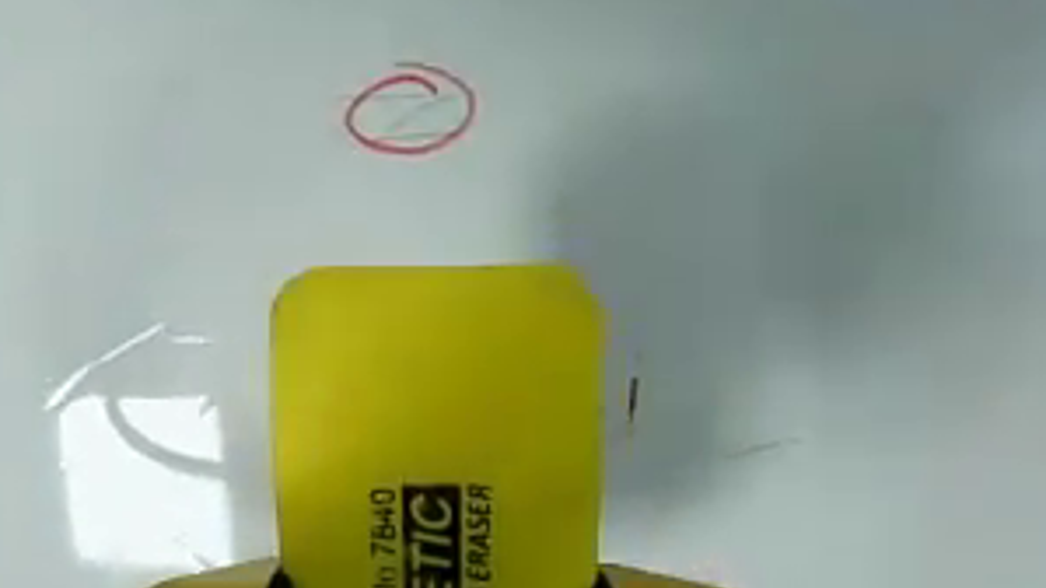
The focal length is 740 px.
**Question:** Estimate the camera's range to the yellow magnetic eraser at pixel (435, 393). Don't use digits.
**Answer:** four inches

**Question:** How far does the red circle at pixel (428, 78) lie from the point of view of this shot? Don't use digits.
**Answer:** eight inches

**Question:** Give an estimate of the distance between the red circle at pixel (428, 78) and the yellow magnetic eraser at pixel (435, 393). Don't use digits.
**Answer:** five inches

